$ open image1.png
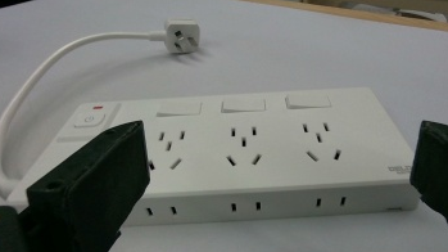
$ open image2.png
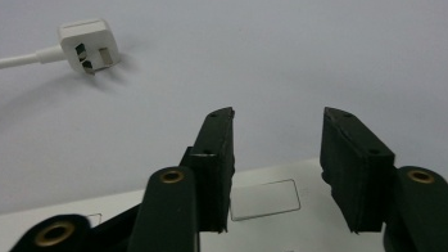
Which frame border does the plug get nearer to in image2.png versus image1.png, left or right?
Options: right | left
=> left
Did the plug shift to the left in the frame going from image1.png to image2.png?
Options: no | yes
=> yes
